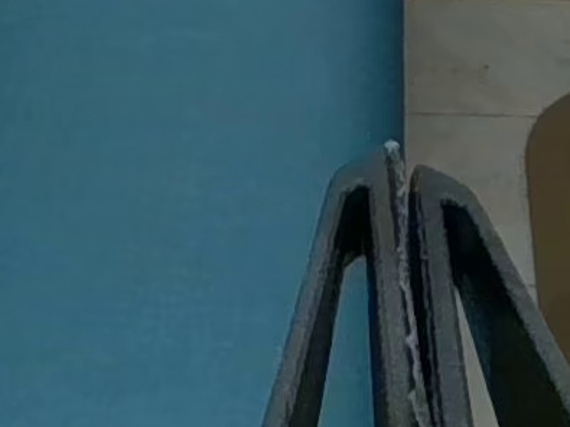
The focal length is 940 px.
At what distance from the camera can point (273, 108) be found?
0.832m

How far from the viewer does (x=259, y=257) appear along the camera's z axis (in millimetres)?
718

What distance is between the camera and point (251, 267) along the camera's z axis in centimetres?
71.2

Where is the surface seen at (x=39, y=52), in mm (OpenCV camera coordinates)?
(-235, -156, 908)

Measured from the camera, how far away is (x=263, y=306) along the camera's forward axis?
2.254 feet

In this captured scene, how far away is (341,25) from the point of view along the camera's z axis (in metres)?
0.908

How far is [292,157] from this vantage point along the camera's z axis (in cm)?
78.8

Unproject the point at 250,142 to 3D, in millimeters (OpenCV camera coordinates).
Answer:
(-27, -62, 805)

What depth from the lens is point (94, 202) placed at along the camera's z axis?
0.769 metres

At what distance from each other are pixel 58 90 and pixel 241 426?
0.398 metres

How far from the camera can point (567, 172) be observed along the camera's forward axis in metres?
1.412

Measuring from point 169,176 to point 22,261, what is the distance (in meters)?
0.138

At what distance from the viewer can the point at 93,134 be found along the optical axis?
823 mm

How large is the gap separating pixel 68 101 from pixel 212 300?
0.273m

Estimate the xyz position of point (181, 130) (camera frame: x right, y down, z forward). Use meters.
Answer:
(-0.088, -0.073, 0.819)
